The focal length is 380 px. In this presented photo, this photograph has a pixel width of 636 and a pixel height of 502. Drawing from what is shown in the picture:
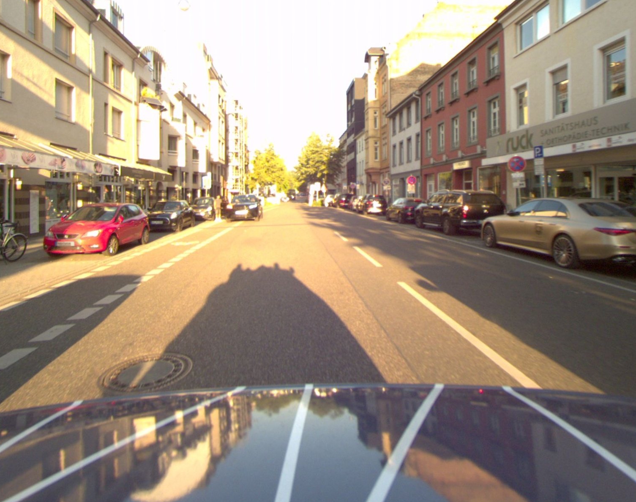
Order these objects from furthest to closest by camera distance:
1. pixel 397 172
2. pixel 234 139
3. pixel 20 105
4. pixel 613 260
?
pixel 234 139, pixel 397 172, pixel 20 105, pixel 613 260

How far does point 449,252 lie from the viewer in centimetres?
1099

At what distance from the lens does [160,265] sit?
959 cm

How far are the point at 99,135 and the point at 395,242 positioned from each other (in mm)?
15763

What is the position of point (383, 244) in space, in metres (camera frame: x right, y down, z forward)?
(2.09, -0.25, 12.37)

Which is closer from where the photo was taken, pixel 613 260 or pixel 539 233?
pixel 613 260

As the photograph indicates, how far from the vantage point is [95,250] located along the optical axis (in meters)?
9.92

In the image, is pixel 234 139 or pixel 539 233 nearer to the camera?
pixel 539 233

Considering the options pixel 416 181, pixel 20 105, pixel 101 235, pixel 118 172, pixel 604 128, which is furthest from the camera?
pixel 416 181

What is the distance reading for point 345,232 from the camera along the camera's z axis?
629 inches

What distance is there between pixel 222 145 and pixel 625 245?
46.5m

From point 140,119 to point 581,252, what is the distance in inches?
954

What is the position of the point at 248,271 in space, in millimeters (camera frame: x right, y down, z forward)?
(-1492, 412, 8443)

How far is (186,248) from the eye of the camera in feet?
41.5

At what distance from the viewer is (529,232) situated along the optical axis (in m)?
9.31

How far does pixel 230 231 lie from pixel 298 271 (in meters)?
10.1

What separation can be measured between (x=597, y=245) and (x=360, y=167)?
5048cm

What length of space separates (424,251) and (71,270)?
9.05 meters

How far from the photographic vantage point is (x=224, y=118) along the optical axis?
48.2 meters

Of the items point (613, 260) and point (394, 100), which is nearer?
point (613, 260)

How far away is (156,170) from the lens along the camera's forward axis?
81.9 feet

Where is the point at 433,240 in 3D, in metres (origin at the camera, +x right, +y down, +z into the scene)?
(4.15, -0.43, 13.97)

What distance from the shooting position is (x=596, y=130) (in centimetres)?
1116
